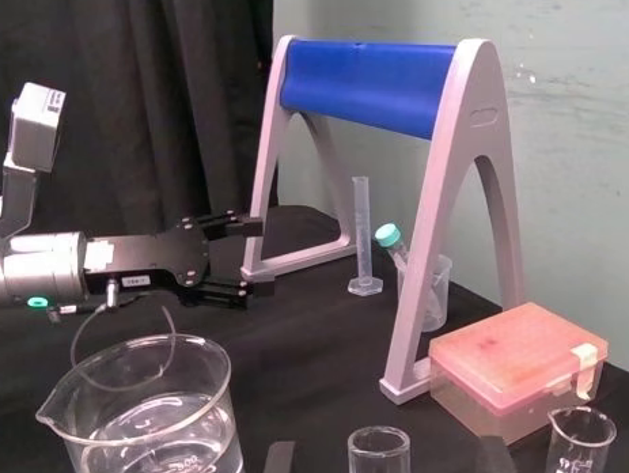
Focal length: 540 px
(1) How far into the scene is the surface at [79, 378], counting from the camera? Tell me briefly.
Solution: It's 30.0 centimeters away.
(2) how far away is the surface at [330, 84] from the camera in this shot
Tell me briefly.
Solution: The depth is 52.2 centimeters.
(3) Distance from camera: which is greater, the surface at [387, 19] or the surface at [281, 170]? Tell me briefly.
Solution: The surface at [281, 170] is the farther one.
